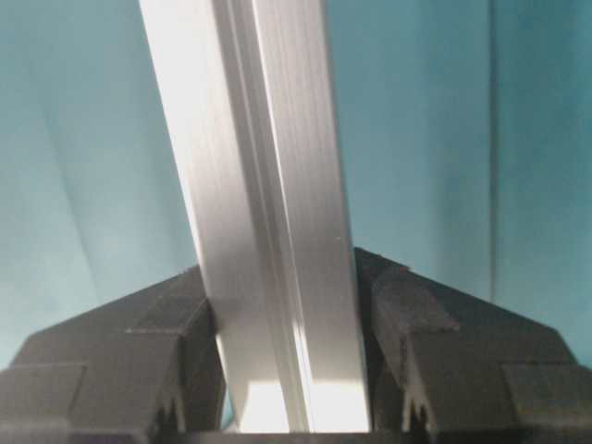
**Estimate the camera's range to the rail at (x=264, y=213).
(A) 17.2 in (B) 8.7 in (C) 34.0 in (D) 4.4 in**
(D)

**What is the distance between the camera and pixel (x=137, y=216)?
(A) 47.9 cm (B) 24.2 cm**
(A)

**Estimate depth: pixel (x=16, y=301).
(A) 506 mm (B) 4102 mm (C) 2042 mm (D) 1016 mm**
(A)

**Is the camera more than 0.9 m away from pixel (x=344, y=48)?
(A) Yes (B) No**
(B)

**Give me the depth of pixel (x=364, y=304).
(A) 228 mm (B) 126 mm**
(B)

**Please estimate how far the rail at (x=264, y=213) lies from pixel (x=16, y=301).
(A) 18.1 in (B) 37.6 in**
(A)

